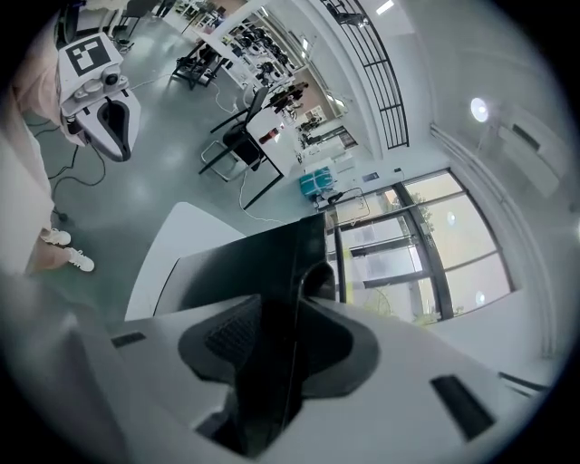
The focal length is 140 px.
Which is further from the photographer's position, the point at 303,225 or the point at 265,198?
the point at 265,198

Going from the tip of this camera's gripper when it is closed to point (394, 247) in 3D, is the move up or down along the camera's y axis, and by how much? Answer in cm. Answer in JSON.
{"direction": "down", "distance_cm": 36.7}

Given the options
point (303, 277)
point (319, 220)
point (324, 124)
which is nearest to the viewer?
point (303, 277)

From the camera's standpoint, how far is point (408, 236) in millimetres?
2532

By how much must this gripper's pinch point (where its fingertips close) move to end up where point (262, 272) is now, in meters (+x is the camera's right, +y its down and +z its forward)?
(-0.012, -0.014, 0.015)

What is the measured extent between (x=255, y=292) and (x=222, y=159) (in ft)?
6.383

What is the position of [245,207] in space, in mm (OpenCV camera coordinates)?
(-501, -298, 1754)

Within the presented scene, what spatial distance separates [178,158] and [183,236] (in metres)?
1.252

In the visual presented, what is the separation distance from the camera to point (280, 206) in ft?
8.478

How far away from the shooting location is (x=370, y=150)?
355.5 cm

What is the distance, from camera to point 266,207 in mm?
2218

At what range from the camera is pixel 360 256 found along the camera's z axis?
3.059 metres

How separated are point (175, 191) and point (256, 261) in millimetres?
1402

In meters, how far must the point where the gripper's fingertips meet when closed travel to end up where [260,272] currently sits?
0.025

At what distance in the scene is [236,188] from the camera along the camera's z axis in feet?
5.618

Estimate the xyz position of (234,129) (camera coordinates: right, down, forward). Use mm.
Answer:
(-492, -1014, 1155)

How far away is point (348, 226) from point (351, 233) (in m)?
0.235

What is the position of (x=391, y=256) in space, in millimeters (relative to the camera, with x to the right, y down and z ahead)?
(2458, 597, 2589)

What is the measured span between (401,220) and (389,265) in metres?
1.190

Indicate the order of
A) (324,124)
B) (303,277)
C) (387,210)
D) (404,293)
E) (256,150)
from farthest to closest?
(324,124) → (387,210) → (404,293) → (256,150) → (303,277)

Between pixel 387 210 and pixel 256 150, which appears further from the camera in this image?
pixel 387 210

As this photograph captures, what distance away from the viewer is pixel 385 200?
126.20 inches

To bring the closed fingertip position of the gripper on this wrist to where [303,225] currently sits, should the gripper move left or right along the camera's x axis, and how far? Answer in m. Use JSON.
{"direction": "right", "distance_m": 0.026}

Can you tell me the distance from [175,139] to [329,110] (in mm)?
5865

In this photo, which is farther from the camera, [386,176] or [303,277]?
[386,176]

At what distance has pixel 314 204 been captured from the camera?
4071 mm

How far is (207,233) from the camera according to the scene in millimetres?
521
